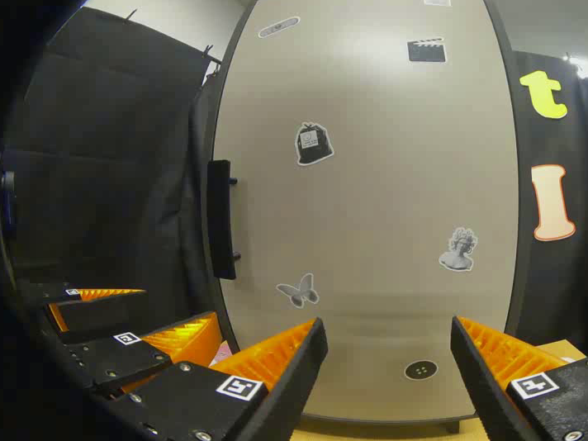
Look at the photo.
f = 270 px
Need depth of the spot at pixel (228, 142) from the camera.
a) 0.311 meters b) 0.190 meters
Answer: a) 0.311 meters
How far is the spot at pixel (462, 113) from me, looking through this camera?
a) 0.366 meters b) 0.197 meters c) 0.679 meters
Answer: b) 0.197 meters
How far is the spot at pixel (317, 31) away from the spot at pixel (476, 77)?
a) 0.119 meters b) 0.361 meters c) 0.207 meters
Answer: c) 0.207 meters
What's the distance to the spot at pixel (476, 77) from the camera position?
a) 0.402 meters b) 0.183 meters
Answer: b) 0.183 meters
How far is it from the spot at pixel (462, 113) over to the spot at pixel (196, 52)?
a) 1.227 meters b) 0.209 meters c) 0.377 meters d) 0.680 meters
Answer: a) 1.227 meters
